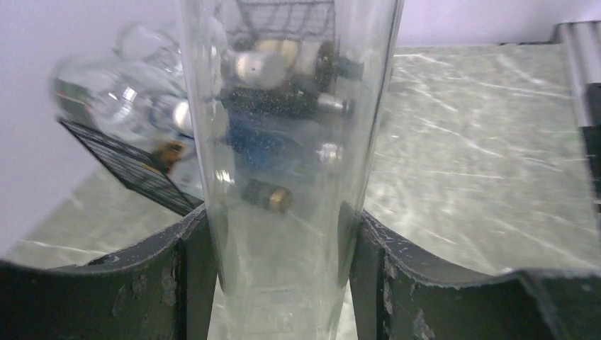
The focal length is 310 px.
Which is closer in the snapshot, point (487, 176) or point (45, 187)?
point (487, 176)

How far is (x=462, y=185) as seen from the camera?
0.353 meters

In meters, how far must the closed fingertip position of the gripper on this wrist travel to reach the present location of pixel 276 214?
0.042

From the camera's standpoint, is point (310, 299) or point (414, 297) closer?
point (414, 297)

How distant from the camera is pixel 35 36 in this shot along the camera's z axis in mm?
449

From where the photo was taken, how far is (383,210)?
1.161 feet

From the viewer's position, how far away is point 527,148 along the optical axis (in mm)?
366

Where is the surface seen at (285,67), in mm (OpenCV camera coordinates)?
(-4, -30, 87)

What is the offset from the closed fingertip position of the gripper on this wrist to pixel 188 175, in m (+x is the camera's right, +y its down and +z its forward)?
(-0.119, -0.014, 0.194)

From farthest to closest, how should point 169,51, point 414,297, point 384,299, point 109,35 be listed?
point 109,35 > point 169,51 > point 384,299 > point 414,297

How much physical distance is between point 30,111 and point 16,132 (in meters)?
0.036

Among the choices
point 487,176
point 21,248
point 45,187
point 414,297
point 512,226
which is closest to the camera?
point 414,297

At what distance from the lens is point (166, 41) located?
0.424m

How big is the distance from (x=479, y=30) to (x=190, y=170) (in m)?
0.580

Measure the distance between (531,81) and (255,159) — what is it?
51.3cm

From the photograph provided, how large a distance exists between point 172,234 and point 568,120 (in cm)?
48.1

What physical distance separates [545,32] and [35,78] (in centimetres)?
84.3

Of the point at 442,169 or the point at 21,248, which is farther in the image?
the point at 21,248

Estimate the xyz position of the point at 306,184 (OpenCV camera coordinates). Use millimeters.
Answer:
(2, 4, 104)

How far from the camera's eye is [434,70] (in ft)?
1.692

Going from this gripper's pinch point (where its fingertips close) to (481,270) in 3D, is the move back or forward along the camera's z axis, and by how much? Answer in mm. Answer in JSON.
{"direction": "forward", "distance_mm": 136}

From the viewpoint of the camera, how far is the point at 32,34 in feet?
1.463

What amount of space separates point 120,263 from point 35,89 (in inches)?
21.41

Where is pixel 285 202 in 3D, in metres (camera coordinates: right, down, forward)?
(-0.005, 0.010, 0.106)

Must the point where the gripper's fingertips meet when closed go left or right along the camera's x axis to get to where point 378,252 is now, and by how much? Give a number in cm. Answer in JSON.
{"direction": "right", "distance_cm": 3.1}

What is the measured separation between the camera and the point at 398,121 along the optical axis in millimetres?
450

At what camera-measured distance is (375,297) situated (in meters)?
0.100
